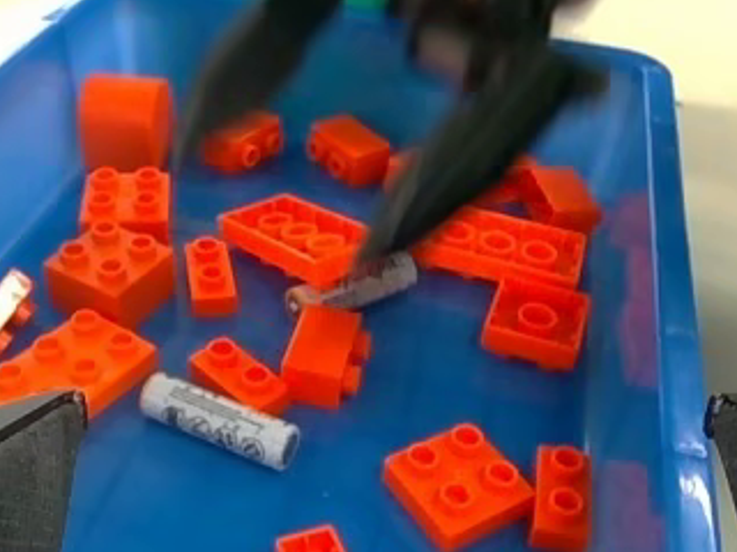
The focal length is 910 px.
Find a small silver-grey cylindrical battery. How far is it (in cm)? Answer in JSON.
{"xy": [190, 408], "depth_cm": 25.3}
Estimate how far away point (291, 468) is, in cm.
25.3
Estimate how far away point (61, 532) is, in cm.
9.6
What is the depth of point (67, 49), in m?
0.340
